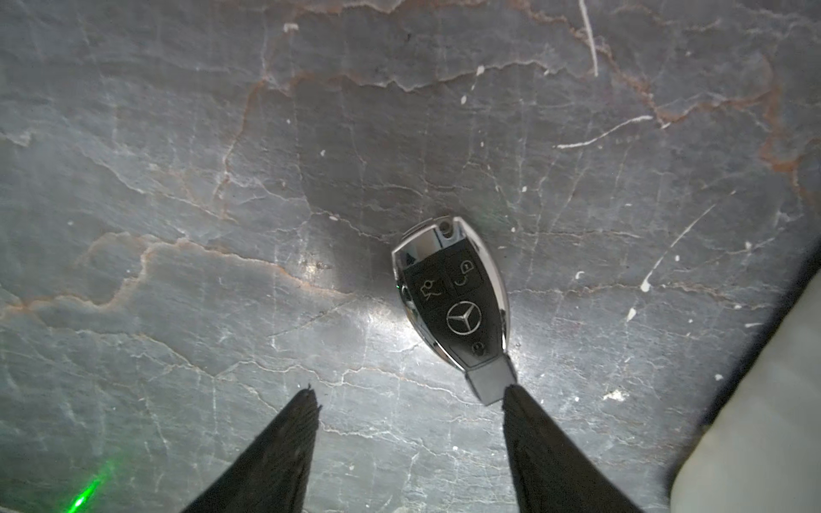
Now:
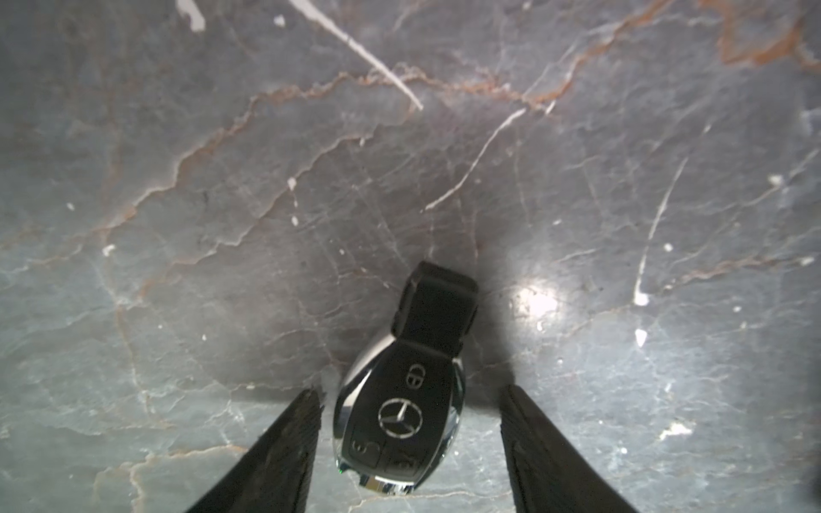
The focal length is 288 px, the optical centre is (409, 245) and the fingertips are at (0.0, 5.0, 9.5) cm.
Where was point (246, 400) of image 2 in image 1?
[321, 229]
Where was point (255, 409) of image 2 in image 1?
[323, 241]
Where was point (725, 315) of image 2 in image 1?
[682, 322]
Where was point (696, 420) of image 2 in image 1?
[630, 392]
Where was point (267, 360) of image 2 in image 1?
[365, 202]
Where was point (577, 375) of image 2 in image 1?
[580, 325]
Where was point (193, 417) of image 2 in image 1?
[259, 221]
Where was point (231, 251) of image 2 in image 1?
[398, 93]
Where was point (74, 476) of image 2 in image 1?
[74, 224]
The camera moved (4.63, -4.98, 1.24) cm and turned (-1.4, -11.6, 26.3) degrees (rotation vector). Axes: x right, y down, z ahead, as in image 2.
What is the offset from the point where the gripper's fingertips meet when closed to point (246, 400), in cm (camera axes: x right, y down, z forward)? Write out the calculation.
Same point in image 1: (321, 229)
Lens distortion: small
With the camera's turn undone = (321, 229) rotated by (1.4, 11.6, -26.3) degrees = (380, 249)
Parallax in y = 249 - 400 = -151 px
Pixels from centre = 249 - 245 = 4 px
Depth = (focal length × move down - pixels from centre × move ahead) / parallax = (288 × (-4.98) - 4 × 1.24) / (-151) = (-1434.24 - 4.96) / (-151) = -1439.2 / (-151) = 9.5 cm
Right of the camera ≈ -5.4 cm
Down from the camera ≈ 4.8 cm
Offset = (right, down, depth) - fingertips = (-5.4, 4.8, 9.5) - (0.0, 5.0, 9.5) = (-5.4, -0.2, 0.0) cm
Is that point where the fingertips would close? no
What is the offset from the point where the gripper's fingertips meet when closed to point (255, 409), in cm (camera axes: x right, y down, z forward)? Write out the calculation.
Same point in image 1: (323, 241)
Lens distortion: small
With the camera's turn undone = (323, 241) rotated by (1.4, 11.6, -26.3) degrees = (387, 259)
Parallax in y = 259 - 409 = -150 px
Pixels from centre = 259 - 245 = 14 px
Depth = (focal length × move down - pixels from centre × move ahead) / parallax = (288 × (-4.98) - 14 × 1.24) / (-150) = (-1434.24 - 17.36) / (-150) = -1451.6 / (-150) = 9.7 cm
Right of the camera ≈ -5.2 cm
Down from the camera ≈ 5.2 cm
Offset = (right, down, depth) - fingertips = (-5.2, 5.2, 9.7) - (0.0, 5.0, 9.5) = (-5.2, 0.2, 0.2) cm
Is that point where the fingertips would close? no
